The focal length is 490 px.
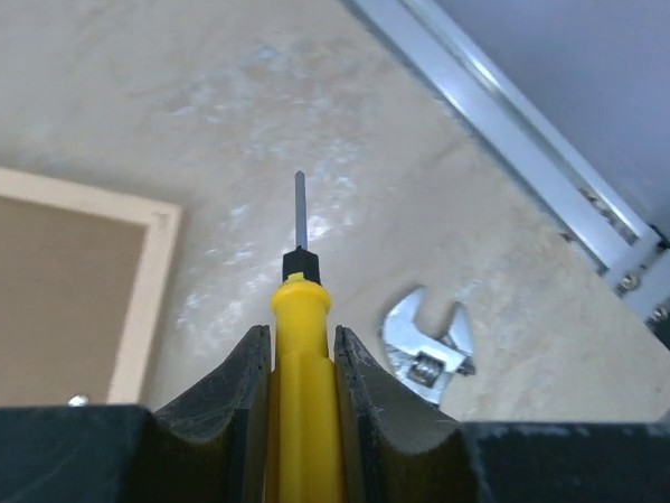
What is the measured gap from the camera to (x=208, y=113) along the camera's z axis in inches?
10.92

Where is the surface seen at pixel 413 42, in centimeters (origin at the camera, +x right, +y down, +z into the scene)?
(5.0, -13.6, 31.8)

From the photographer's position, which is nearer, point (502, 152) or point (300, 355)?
point (300, 355)

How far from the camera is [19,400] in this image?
24.2 cm

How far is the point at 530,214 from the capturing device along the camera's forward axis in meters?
0.294

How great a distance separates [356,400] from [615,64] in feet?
0.893

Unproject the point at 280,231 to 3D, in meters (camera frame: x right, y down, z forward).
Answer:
(-0.032, -0.011, 0.276)

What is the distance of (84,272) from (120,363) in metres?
0.053

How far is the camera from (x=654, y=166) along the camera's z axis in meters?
0.306

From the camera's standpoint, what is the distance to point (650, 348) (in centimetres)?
29.5

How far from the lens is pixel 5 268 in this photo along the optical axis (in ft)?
0.818

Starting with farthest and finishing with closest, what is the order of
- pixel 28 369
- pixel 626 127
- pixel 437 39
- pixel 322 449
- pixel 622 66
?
1. pixel 437 39
2. pixel 626 127
3. pixel 622 66
4. pixel 28 369
5. pixel 322 449

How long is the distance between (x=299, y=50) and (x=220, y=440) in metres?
0.266

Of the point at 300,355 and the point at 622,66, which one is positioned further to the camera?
the point at 622,66

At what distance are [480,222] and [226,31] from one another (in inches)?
7.35

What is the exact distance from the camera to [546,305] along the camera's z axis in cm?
29.0

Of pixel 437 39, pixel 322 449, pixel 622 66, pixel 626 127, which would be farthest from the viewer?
pixel 437 39

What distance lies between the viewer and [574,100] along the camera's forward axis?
314 millimetres

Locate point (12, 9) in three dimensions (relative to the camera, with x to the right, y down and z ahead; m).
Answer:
(-0.186, -0.140, 0.270)

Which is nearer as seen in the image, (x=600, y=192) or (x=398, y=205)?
(x=398, y=205)

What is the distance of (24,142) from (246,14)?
148mm

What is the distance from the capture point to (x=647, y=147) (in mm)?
300

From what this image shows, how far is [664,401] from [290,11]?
32.1cm
